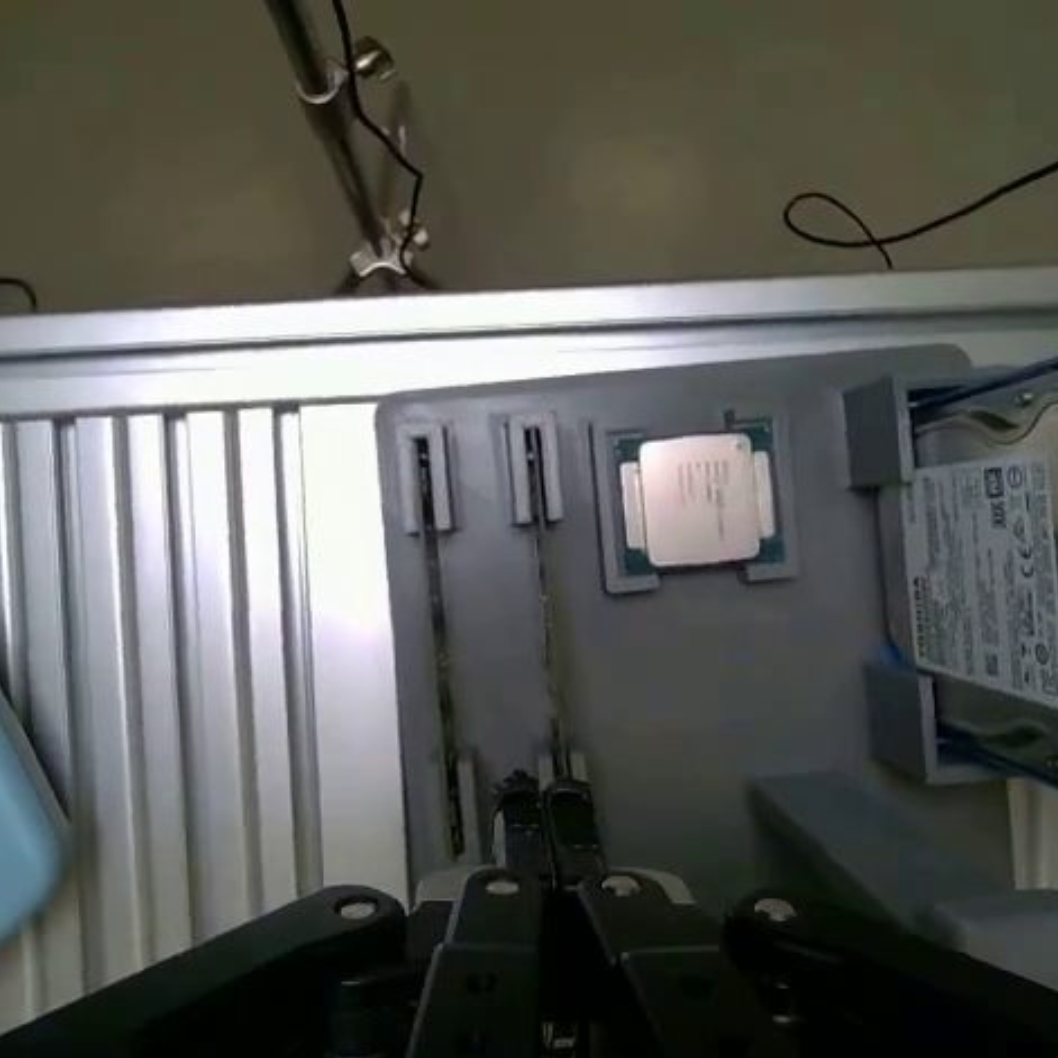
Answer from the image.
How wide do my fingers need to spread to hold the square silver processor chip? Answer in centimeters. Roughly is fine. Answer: 4 centimetres
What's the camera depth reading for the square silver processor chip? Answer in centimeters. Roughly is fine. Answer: 29 centimetres
